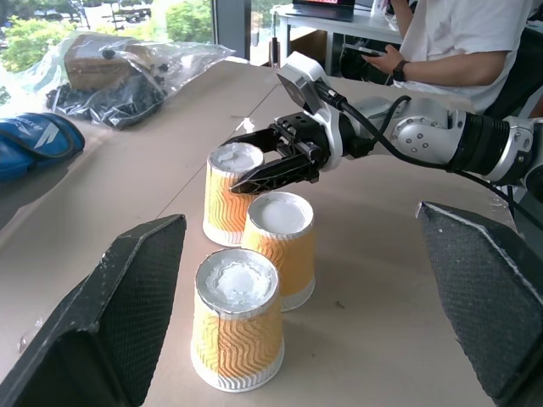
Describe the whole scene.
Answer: A white and black robot arm reaches in from the right toward three orange and white patterned cups on a beige surface. Dark gripper fingers frame the lower left and right of the view. Behind are a clear bag by a window, a blue item at the left edge, and a person in a white shirt near a desk.
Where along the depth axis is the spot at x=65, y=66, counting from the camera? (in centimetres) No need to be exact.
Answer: Measured from the camera, the spot at x=65, y=66 is 53 centimeters away.
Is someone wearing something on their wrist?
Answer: Yes, a dark wristband or watch.
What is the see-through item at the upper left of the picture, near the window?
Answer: It is a clear plastic bag with dark and brown items inside.
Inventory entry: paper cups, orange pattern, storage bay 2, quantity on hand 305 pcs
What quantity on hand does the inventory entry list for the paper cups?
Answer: 305 pcs
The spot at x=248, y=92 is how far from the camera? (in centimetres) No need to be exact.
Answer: The photo places the spot at x=248, y=92 at a depth of 65 centimeters.
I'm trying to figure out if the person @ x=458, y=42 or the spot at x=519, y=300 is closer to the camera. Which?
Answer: Of the person @ x=458, y=42 and the spot at x=519, y=300, the shallower in depth is the spot at x=519, y=300.
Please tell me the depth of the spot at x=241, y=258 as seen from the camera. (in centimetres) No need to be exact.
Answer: Looking through the camera, the spot at x=241, y=258 is about 22 centimeters away.
